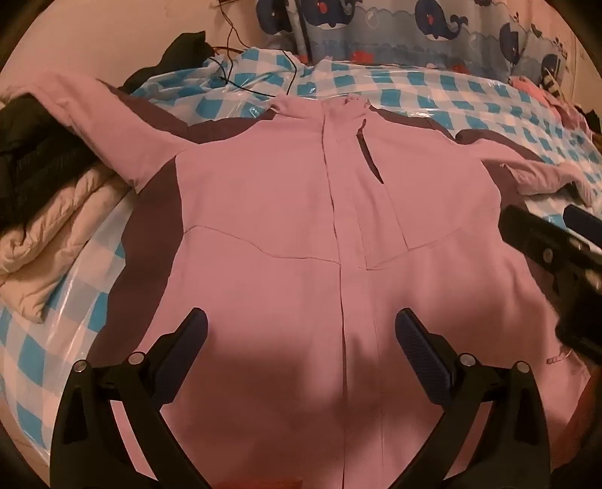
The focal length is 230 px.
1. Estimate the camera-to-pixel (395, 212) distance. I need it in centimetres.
About 23.7 centimetres from the camera.
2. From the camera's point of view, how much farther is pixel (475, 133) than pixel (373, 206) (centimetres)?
Looks like 7.0 centimetres.
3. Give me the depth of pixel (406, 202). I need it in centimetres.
The depth is 24.4 centimetres.
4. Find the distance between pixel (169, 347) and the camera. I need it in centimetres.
Approximately 7.4 centimetres.
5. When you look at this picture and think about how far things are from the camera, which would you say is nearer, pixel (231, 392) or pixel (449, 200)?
The closer one is pixel (231, 392).
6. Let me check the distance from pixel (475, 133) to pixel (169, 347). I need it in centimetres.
They're about 53.8 centimetres apart.
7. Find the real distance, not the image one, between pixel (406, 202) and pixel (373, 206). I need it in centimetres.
It's about 4.2 centimetres.
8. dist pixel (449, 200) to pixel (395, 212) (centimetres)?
It comes to 7.3 centimetres.
